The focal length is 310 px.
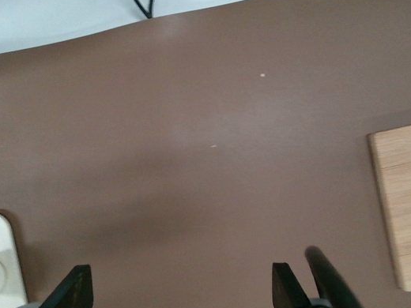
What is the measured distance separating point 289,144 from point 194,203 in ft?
0.543

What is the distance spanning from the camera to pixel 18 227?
454 mm

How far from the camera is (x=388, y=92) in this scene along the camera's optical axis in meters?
0.453

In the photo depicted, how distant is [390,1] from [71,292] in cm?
54.3

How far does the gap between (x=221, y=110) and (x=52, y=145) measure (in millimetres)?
257

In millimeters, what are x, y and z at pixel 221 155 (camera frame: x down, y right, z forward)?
(3, 24, 453)

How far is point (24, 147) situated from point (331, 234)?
0.476m

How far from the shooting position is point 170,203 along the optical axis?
454 mm

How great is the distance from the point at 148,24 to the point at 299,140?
0.281 metres

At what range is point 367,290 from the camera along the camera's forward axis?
1.498ft

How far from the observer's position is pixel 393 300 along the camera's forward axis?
457 millimetres

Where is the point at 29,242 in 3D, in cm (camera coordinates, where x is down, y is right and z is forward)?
(13.4, -26.6, 45.4)

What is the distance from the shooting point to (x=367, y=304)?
456mm

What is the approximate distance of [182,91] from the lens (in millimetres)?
452

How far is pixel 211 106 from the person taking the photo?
0.452 metres

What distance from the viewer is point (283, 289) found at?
0.124m

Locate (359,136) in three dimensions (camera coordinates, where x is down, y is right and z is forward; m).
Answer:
(-0.026, 0.229, 0.454)

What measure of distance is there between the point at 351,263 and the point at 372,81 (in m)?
0.273
